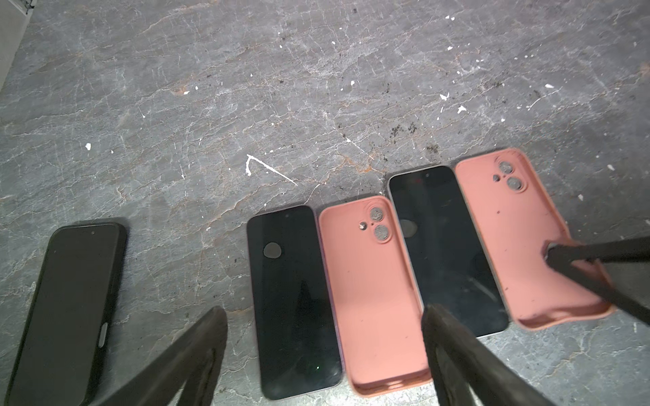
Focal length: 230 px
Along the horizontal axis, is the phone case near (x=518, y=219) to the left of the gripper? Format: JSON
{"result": false}

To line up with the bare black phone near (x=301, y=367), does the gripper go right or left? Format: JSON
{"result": "left"}

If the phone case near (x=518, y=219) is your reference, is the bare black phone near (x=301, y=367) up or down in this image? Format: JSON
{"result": "down"}

